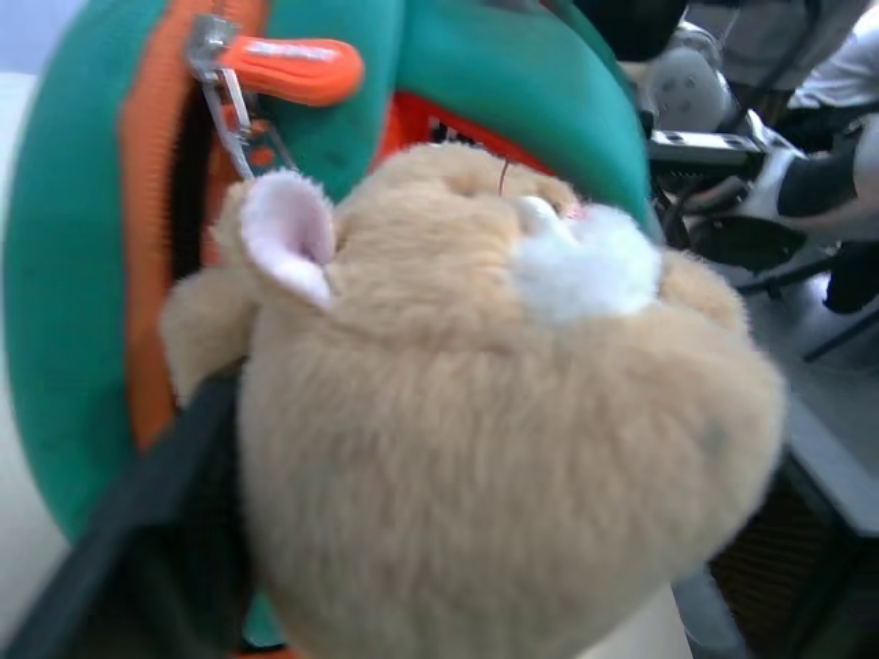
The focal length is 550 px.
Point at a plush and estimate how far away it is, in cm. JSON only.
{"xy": [493, 413], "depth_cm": 5.6}
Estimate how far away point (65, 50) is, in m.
0.103
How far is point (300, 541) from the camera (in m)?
0.060
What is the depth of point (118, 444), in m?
0.104
